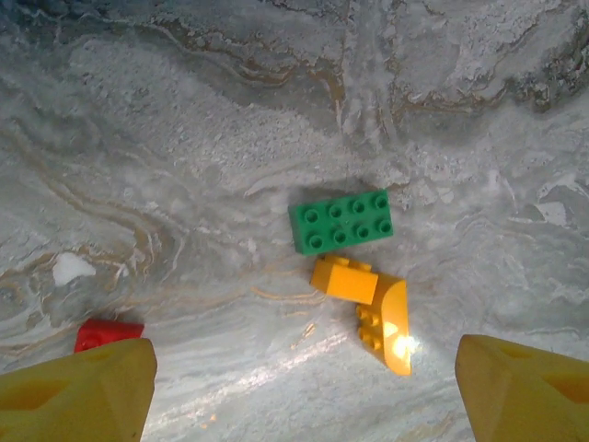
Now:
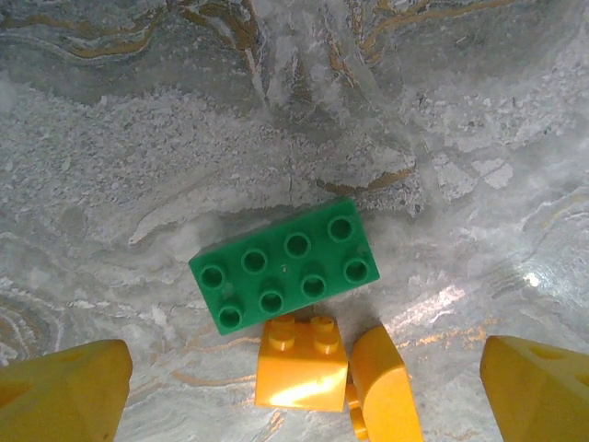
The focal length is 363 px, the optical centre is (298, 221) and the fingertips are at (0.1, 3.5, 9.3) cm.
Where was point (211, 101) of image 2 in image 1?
[312, 122]
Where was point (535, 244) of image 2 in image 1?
[460, 237]
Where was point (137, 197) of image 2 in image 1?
[257, 167]
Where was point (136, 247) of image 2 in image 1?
[248, 198]
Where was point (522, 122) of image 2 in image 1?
[459, 172]
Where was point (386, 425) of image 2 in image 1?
[393, 311]
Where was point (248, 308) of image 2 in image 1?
[326, 239]
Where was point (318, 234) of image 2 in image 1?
[369, 204]
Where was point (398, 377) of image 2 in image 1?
[402, 285]
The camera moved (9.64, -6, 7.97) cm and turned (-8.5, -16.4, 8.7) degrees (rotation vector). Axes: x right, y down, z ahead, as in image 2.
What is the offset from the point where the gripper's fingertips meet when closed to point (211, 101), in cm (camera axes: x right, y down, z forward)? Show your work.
In image 1: (312, 122)
Lens distortion: small
With the camera's turn undone = (312, 122) rotated by (8.5, 16.4, -8.7) degrees = (402, 45)
Disparity in x = 402 − 211 = 191 px
Pixels from centre = 402 − 298 = 104 px
Depth = (focal length × move right − pixels from centre × move ahead) ÷ disparity = (363 × 9.64 − 104 × 7.97) ÷ 191 = (3499.32 − 828.88) ÷ 191 = 2670.44 ÷ 191 = 14.0 cm
Right of the camera = (x − centre x) × depth ÷ focal length = (211 − 298) × 14.0 ÷ 363 = -3.4 cm
Down from the camera = (y − centre y) × depth ÷ focal length = (101 − 221) × 14.0 ÷ 363 = -4.6 cm
Offset = (right, down, depth) − fingertips = (-3.4, -4.6, 14.0) − (0.1, 3.5, 9.3) = (-3.5, -8.1, 4.7) cm
Would the fingertips close on that exact spot? no
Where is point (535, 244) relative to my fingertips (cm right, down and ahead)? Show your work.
In image 1: (460, 237)
Lens distortion: small
With the camera's turn undone = (460, 237) rotated by (8.5, 16.4, -8.7) degrees = (606, 141)
Disparity in y = 141 − 244 = -103 px
Pixels from centre = 141 − 221 = -80 px
Depth = (focal length × move down − pixels from centre × move ahead) ÷ disparity = (363 × (-6) − (-80) × 7.97) ÷ (-103) = (-2178 − (-637.6)) ÷ (-103) = -1540.4 ÷ (-103) = 15.0 cm
Right of the camera = (x − centre x) × depth ÷ focal length = (535 − 298) × 15.0 ÷ 363 = 9.8 cm
Down from the camera = (y − centre y) × depth ÷ focal length = (244 − 221) × 15.0 ÷ 363 = 1.0 cm
Offset = (right, down, depth) − fingertips = (9.8, 1.0, 15.0) − (0.1, 3.5, 9.3) = (9.7, -2.5, 5.7) cm
Would the fingertips close on that exact spot? no
